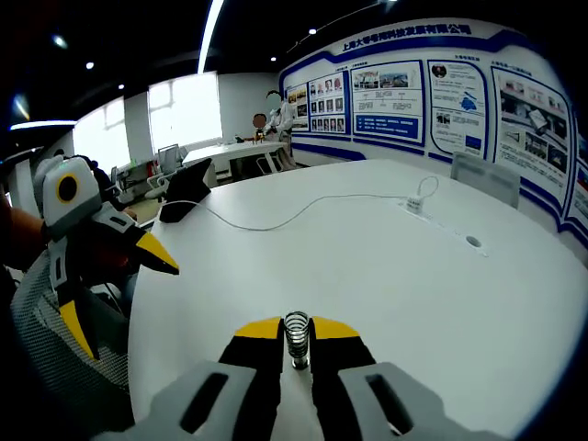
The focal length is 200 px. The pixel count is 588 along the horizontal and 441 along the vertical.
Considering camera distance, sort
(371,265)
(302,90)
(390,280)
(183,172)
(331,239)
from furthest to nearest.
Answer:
1. (302,90)
2. (183,172)
3. (331,239)
4. (371,265)
5. (390,280)

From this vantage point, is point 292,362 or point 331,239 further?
point 331,239

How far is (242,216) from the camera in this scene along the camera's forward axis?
1.385ft

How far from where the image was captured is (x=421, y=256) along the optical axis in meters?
0.267

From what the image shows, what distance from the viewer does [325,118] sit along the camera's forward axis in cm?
305.8

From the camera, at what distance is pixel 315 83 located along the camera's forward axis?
2.872 meters

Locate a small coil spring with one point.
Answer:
(296, 335)

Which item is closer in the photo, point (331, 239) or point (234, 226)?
point (331, 239)

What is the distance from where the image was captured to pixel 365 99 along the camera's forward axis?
2172 millimetres

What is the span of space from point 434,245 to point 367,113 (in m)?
2.639

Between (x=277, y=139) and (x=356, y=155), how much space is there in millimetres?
1246

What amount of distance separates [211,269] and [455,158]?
42.98 inches

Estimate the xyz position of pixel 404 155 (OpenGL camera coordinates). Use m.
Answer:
(1.333, 0.888, -2.043)

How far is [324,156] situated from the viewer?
11.498 feet

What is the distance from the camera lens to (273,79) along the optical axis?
377.4 cm

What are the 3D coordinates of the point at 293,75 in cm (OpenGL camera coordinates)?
(-9.6, 329.9, -329.4)

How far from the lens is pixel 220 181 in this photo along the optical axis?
12.115 ft

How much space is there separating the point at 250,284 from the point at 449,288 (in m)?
0.279
